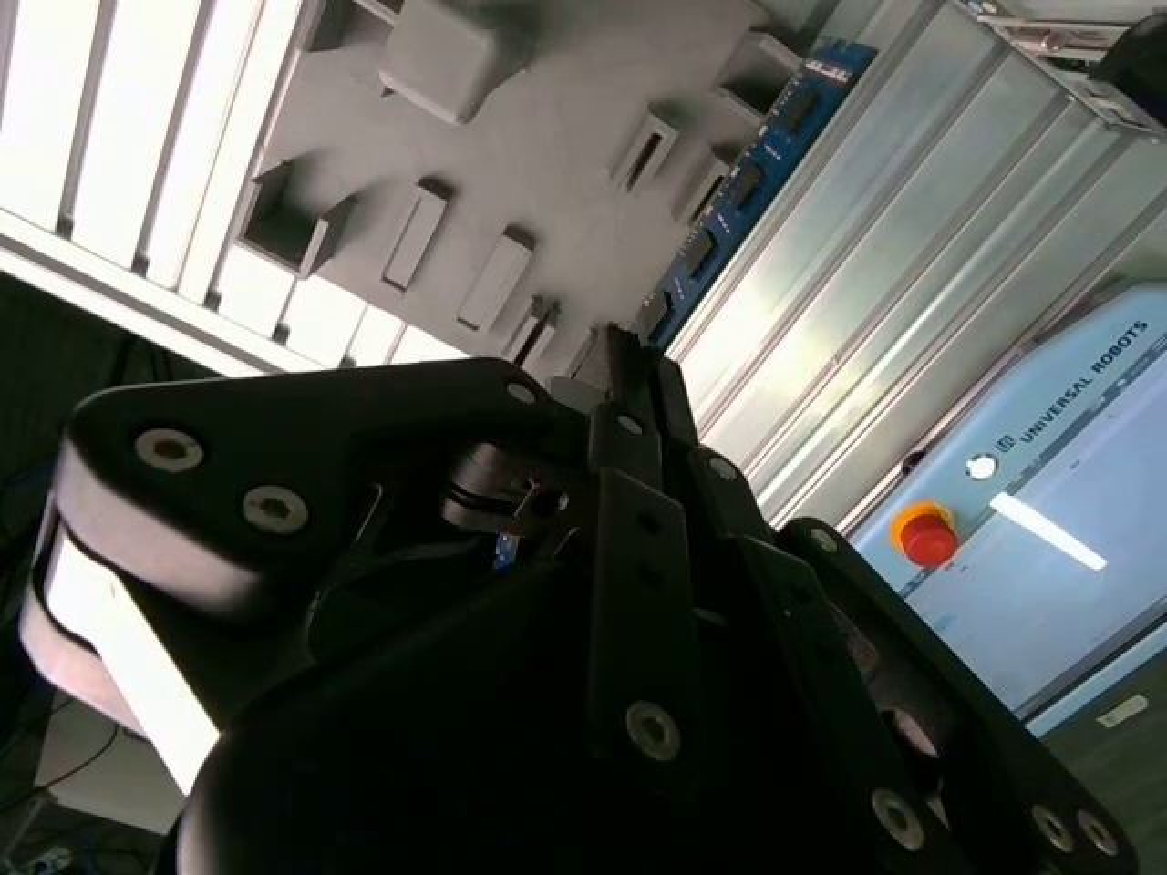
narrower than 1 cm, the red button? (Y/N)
N
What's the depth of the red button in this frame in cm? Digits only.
40.2
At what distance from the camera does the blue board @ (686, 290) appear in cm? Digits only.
16.8
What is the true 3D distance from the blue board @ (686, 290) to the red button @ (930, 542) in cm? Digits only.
30.5
